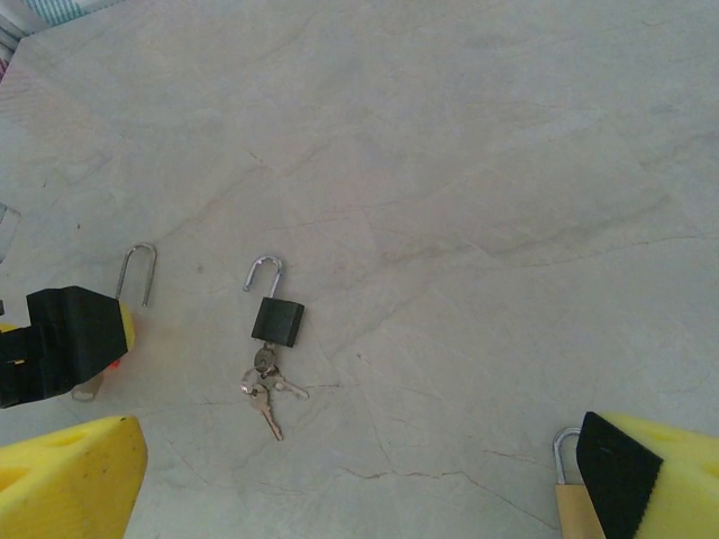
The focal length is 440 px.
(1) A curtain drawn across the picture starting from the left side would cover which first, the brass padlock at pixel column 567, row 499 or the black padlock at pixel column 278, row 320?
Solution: the black padlock
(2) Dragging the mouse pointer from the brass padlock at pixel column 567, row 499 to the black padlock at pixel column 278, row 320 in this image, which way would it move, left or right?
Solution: left
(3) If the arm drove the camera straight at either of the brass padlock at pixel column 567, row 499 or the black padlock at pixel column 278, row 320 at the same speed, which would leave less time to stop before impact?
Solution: the brass padlock
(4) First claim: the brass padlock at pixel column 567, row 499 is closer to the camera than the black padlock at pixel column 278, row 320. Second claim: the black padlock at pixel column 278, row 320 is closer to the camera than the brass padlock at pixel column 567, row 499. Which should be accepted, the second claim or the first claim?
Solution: the first claim
